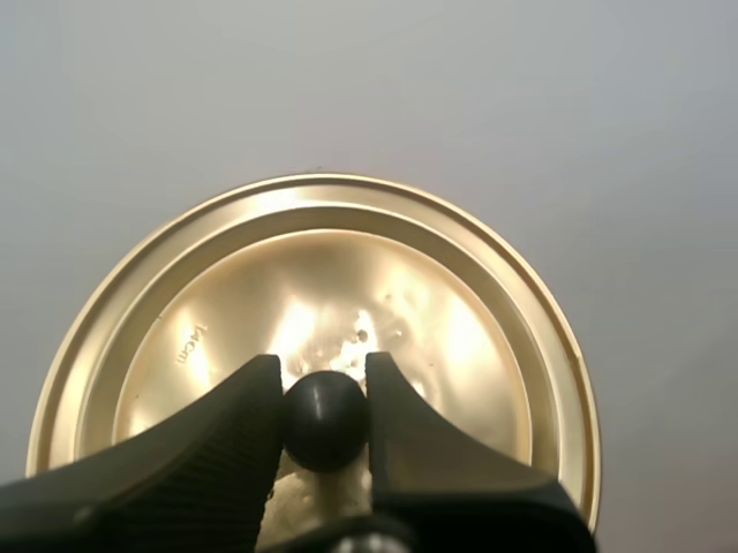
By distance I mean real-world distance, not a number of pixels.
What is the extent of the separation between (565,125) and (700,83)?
0.096 m

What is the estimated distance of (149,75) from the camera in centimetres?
25.8

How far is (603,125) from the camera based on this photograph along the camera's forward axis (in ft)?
0.945

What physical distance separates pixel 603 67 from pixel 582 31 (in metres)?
0.027

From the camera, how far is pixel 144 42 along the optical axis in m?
0.253

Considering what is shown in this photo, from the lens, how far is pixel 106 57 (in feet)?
0.830

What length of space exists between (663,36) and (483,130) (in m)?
0.130

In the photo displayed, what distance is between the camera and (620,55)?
283 millimetres

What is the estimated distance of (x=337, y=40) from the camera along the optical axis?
0.264 meters

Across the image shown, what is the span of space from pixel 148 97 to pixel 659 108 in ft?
1.051

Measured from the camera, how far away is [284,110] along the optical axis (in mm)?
271

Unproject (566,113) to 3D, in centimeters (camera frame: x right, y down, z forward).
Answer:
(12.2, -10.4, 28.6)

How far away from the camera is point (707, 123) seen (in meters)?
0.293

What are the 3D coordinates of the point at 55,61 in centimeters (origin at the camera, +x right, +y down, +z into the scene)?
(-18.2, -12.1, 25.2)

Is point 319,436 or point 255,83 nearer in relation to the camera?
point 319,436

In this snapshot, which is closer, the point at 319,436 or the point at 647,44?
the point at 319,436

